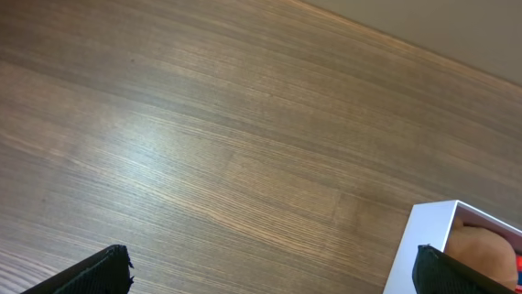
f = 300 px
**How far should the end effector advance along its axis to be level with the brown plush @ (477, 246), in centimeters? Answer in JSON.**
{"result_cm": 19.3}

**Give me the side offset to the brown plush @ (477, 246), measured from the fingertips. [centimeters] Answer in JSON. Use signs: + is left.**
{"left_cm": -24.0}

